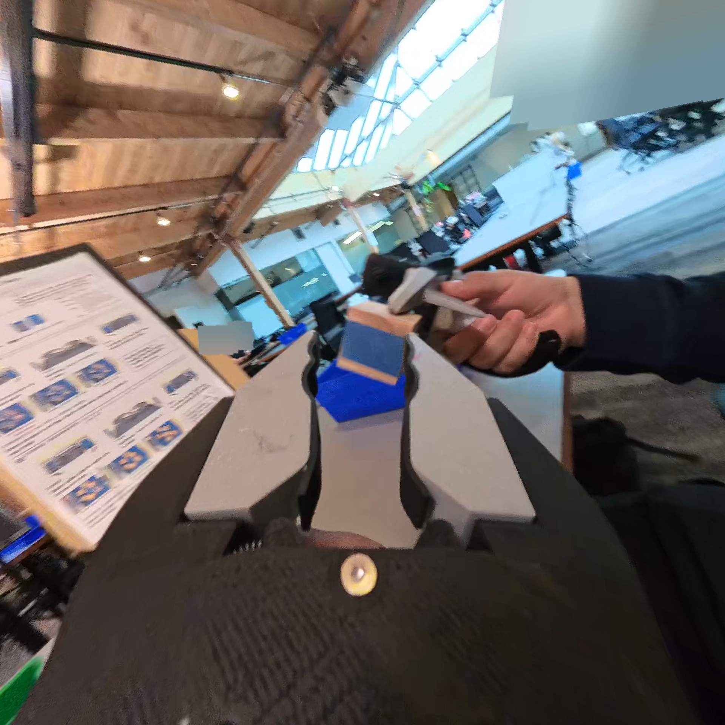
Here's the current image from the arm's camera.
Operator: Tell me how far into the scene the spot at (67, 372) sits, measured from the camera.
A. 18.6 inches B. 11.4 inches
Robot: A. 18.6 inches
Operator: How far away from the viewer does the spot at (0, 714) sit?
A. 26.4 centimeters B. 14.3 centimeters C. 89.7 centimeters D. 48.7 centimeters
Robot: A. 26.4 centimeters
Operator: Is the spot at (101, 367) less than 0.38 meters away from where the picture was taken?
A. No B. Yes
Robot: A. No
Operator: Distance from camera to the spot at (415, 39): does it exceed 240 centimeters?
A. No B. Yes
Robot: B. Yes
